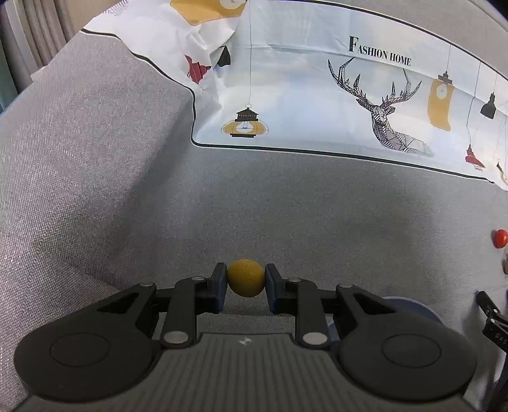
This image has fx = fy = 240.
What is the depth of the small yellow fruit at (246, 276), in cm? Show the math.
Actual size ≈ 2.2 cm
Edges: (246, 259), (246, 297)
Size in the image = 297 - 259 = 38 px
Depth = focal length * actual size / size in the image = 240 * 2.2 / 38 = 13.9 cm
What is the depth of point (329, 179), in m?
0.273
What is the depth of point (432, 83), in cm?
29.2
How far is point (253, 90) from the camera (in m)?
0.360
